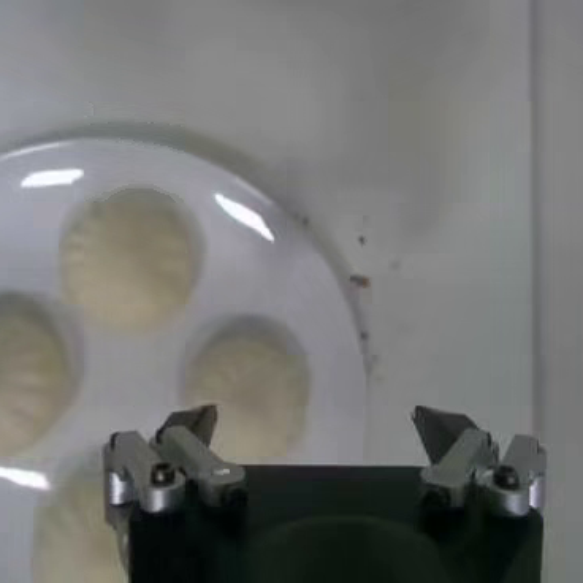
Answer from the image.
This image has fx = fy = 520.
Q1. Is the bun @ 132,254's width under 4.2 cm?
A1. no

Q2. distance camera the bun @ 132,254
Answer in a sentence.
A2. The distance from the camera to the bun @ 132,254 is 31.0 cm.

